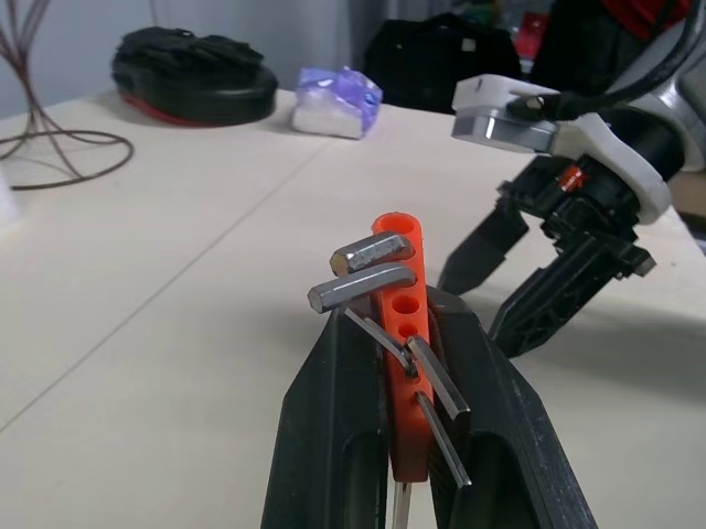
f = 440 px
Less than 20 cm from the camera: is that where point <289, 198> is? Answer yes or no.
No
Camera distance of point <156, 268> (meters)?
About 0.314 m
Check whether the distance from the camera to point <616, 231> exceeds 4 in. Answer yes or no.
Yes
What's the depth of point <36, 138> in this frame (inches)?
About 19.6 in
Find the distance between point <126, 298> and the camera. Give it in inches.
About 11.2 in
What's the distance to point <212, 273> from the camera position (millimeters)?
About 311 mm
